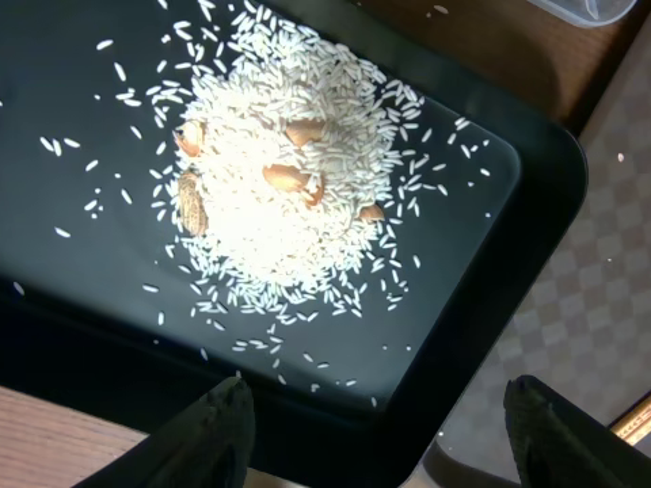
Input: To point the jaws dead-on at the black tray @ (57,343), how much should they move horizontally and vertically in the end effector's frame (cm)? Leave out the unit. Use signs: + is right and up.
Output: -14.2, -5.3
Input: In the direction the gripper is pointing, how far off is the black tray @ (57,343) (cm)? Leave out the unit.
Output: 8.4
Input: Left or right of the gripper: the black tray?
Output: left
